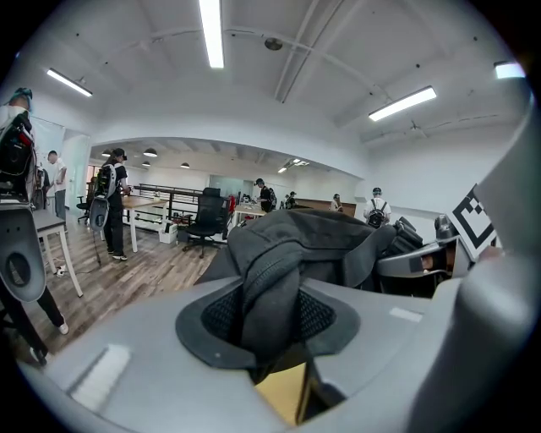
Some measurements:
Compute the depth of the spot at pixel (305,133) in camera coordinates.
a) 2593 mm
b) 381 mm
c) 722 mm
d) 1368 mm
a
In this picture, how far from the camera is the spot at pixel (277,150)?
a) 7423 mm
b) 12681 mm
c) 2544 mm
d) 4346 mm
c
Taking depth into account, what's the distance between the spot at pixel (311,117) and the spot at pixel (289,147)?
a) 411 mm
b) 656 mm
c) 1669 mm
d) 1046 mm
d
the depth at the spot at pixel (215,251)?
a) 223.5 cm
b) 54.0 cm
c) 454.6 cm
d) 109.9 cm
a
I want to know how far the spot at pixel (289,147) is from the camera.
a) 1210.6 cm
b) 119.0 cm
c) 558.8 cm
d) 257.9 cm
d
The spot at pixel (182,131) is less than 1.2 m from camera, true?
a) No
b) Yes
a
